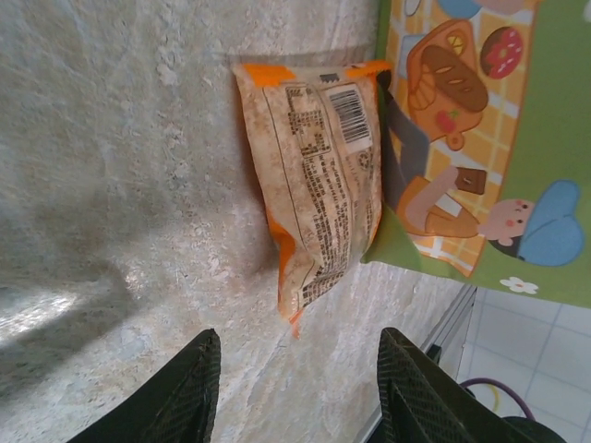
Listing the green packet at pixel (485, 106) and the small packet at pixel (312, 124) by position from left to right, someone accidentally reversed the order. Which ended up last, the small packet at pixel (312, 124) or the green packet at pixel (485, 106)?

the small packet

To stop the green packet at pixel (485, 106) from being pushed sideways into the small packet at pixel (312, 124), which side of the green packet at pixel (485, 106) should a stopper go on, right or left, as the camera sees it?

left

